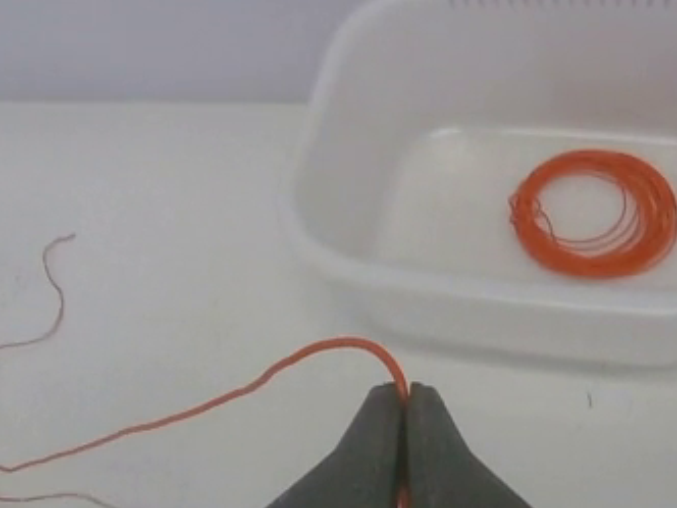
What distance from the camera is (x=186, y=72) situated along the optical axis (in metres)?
0.84

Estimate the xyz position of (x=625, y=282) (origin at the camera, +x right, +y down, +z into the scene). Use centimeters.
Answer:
(22.9, 2.1, 61.6)

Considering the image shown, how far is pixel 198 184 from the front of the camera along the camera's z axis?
0.81m

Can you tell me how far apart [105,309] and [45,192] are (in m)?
0.18

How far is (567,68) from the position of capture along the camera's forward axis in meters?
0.66

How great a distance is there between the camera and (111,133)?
0.89 m

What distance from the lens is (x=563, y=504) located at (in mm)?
552

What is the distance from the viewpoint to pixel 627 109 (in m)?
0.68

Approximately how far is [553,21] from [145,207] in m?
0.43

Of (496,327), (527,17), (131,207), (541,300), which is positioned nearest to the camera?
(541,300)

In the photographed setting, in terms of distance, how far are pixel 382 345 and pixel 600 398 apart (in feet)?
0.59

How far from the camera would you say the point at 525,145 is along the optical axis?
0.72 m

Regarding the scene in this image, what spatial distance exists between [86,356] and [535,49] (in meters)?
0.47

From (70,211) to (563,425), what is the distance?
0.54m

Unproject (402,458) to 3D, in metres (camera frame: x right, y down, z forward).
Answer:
(0.009, 0.027, 0.103)

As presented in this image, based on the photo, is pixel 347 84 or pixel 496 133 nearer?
pixel 347 84

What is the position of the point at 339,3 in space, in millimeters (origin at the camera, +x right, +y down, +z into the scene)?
(4, -218, 709)

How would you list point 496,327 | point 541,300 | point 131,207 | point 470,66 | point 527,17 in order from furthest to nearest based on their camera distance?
point 131,207 > point 470,66 > point 527,17 > point 496,327 > point 541,300

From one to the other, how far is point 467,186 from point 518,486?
272mm

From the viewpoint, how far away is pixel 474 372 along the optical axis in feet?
2.06

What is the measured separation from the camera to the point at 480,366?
2.067 feet

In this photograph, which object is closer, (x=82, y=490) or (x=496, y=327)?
(x=496, y=327)

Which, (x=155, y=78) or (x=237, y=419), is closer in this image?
(x=237, y=419)
